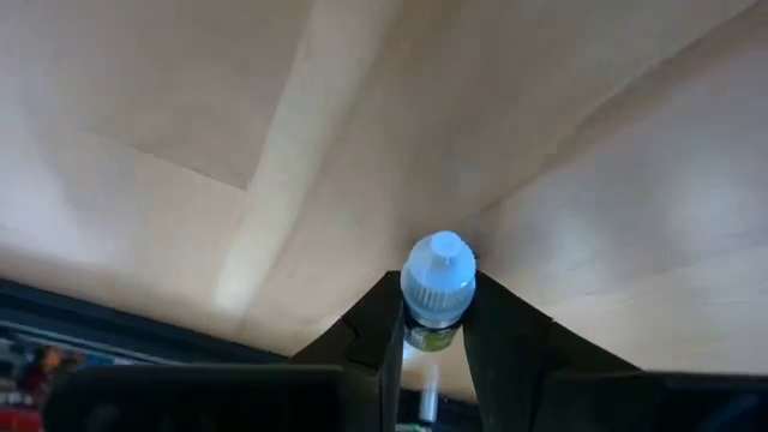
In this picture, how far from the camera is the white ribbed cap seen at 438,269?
about 8.4 cm
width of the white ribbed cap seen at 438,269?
about 1.6 cm
